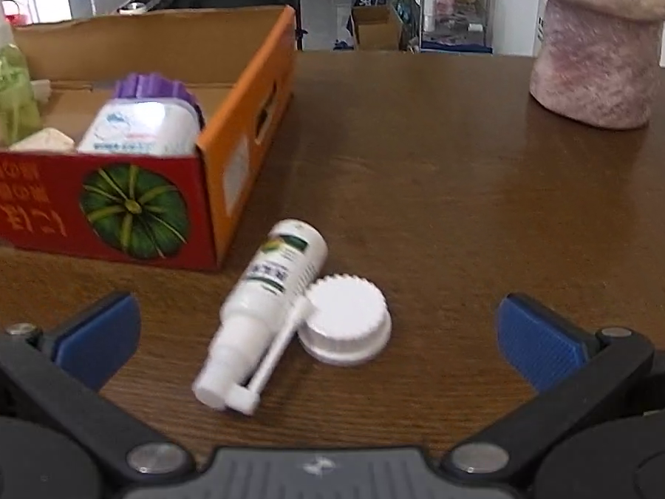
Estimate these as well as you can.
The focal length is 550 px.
Prompt: Which direction, right or left as seen in the image, should the green spray bottle located at (4,74) be nudged to get it closer to the white spray bottle located at (271,298)?
A. right B. left
Response: A. right

Prompt: Taking the top-left corner as the origin, which would have the minimum y pixel coordinate, the white ridged cap located at (346,317) or the purple lid?
A. the purple lid B. the white ridged cap
Response: A. the purple lid

Prompt: To crop away whatever lies beyond the green spray bottle located at (4,74), on the side opposite the white ridged cap located at (346,317), which edge of the image would you trim, left or right?
A. right B. left
Response: B. left

Prompt: Cutting a taut straight cable from the camera to each object, which object, the white ridged cap located at (346,317) or the green spray bottle located at (4,74), gets the longer cable?
A. the green spray bottle B. the white ridged cap
Response: A. the green spray bottle

Prompt: Claim one: the white spray bottle located at (271,298) sits left of the purple lid. Claim two: the white spray bottle located at (271,298) sits right of the purple lid. Which claim is false, the first claim or the second claim?
A. the first claim B. the second claim
Response: A. the first claim

Prompt: Would a camera move just long enough to touch the white spray bottle located at (271,298) be too short to touch the green spray bottle located at (4,74)?
A. no B. yes
Response: B. yes

